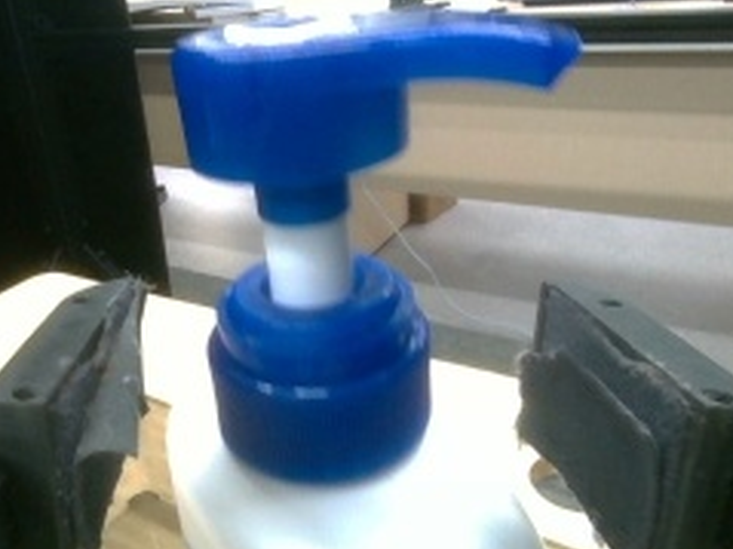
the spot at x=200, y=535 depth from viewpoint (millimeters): 112
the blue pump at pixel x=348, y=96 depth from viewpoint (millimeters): 83
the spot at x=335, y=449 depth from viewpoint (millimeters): 101
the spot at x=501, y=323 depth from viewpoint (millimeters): 1799
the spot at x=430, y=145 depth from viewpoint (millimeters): 1691
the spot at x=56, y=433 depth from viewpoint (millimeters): 67
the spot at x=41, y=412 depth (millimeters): 65
